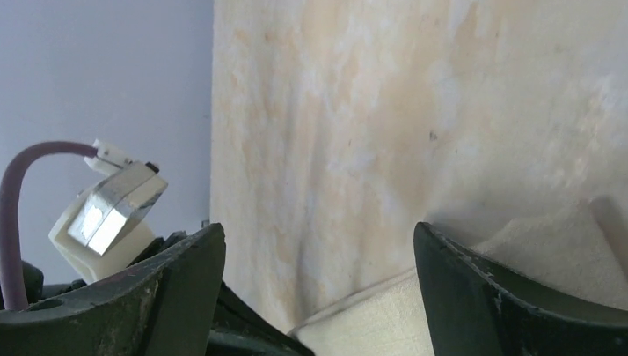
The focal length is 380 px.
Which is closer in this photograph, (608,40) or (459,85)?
(608,40)

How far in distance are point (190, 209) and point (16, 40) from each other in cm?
35.1

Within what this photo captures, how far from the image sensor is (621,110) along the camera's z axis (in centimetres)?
8.2

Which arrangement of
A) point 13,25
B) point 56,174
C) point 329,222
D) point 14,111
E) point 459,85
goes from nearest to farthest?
point 459,85, point 329,222, point 13,25, point 14,111, point 56,174

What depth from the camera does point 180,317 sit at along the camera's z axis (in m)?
0.103

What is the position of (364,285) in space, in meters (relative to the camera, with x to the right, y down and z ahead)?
(0.026, 0.055, 0.194)

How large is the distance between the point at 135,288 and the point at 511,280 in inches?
3.37

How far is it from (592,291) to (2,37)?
2.111 feet

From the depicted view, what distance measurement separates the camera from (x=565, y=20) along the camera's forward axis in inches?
3.62

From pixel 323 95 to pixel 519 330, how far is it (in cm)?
17.6

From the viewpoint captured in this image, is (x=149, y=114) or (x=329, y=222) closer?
(x=329, y=222)

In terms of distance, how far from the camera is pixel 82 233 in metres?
0.202

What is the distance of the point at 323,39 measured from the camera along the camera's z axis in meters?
0.219

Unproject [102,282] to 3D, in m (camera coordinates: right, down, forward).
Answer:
(-0.049, 0.024, 0.090)

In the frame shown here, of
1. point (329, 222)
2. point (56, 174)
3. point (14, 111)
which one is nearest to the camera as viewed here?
point (329, 222)

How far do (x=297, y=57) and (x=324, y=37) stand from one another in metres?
0.044

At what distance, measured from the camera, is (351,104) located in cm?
19.4

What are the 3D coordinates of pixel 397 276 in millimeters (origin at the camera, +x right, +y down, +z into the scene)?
(37, 43, 166)

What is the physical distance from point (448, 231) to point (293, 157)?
15.7 centimetres

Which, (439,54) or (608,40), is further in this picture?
(439,54)

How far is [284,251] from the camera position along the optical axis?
307mm

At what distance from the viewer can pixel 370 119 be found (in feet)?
0.585

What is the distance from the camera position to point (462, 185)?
0.128 metres
